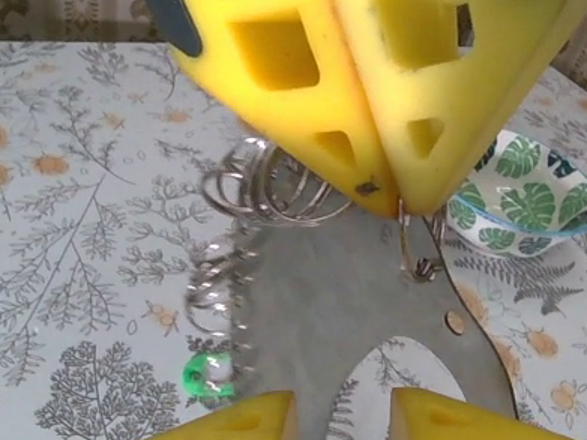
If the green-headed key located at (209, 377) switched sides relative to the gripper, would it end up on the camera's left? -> No
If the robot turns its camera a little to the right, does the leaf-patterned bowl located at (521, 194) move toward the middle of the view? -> Yes
